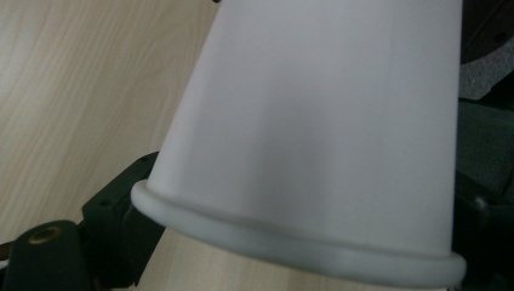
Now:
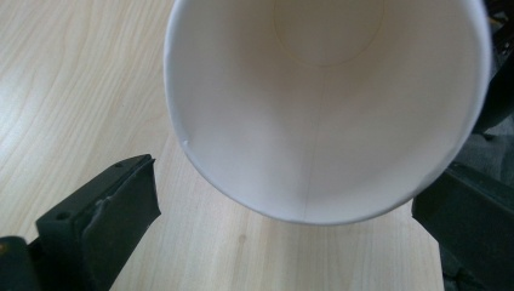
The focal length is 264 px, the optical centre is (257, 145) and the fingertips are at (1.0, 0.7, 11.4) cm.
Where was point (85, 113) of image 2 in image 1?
[79, 63]
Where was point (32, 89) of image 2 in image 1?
[20, 32]
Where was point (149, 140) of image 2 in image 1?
[148, 97]
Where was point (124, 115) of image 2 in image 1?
[121, 68]
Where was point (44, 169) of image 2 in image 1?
[37, 122]
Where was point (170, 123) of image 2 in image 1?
[170, 80]
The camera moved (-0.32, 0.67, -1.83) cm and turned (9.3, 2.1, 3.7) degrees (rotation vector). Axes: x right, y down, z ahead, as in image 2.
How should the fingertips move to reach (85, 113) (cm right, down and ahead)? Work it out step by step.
Match in image 1: (79, 63)
Lens distortion: small
Without the rotation = (79, 63) rotated by (-9.3, -2.1, -3.7) degrees = (67, 118)
Disparity in x = 67 - 85 = -18 px
Pixels from centre = 67 - 257 = -190 px
Depth = (focal length · move right - pixels from centre · move ahead) / disparity = (264 · (-0.32) - (-190) · (-1.83)) / (-18) = (-84.48 - 347.7) / (-18) = -432.18 / (-18) = 24.0 cm
Right of the camera ≈ -15.8 cm
Down from the camera ≈ -3.0 cm
From the fingertips = (right, down, depth) - fingertips = (-15.8, -3.0, 24.0) - (1.0, 0.7, 11.4) = (-16.8, -3.7, 12.6) cm
Would the fingertips close on that exact spot? no
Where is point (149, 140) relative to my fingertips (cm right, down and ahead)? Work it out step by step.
Match in image 1: (148, 97)
Lens distortion: small, but the parallax is too slight for a reliable depth
Depth ≈ 23.1 cm
Right of the camera = (x - centre x) · depth / focal length = (149 - 257) · 23.1 / 264 = -9.5 cm
Down from the camera = (y - centre y) · depth / focal length = (140 - 145) · 23.1 / 264 = -0.4 cm
From the fingertips = (right, down, depth) - fingertips = (-9.5, -0.4, 23.1) - (1.0, 0.7, 11.4) = (-10.5, -1.1, 11.7) cm
Would the fingertips close on that exact spot? no
